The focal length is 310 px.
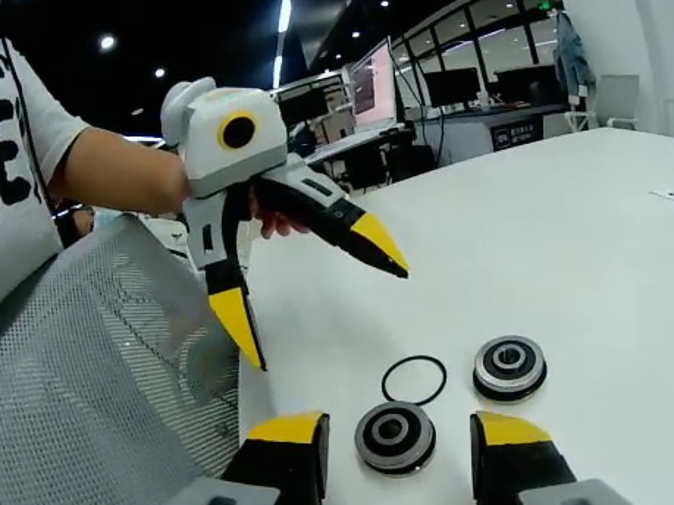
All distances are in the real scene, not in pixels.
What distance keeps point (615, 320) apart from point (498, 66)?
12.648 feet

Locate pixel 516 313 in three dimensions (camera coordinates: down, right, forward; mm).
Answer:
(45, 133, 202)

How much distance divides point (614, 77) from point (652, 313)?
7.407ft

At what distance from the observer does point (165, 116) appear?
0.174 m

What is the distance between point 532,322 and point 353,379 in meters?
0.137

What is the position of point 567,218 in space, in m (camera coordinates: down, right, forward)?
(-0.046, 0.270, 0.294)

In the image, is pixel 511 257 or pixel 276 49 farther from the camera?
pixel 276 49

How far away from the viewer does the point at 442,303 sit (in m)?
0.248

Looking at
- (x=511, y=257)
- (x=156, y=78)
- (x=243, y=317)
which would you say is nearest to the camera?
(x=243, y=317)

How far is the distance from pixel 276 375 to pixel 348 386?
6.9cm

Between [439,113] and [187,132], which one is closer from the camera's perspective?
[187,132]

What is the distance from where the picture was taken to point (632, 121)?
3.885ft

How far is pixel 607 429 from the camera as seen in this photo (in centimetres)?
9.4

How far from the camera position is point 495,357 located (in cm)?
15.3

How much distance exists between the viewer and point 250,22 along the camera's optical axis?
2.790 m

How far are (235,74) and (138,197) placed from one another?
454.8 cm

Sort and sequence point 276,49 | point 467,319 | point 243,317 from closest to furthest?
point 243,317 → point 467,319 → point 276,49

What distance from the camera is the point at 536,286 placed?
21.9 centimetres

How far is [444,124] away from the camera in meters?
2.116

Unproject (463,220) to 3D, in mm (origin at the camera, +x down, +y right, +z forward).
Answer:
(-43, 164, 382)

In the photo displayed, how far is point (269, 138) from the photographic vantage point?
0.667 feet

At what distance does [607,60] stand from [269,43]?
3721mm

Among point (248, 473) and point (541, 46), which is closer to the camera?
point (248, 473)
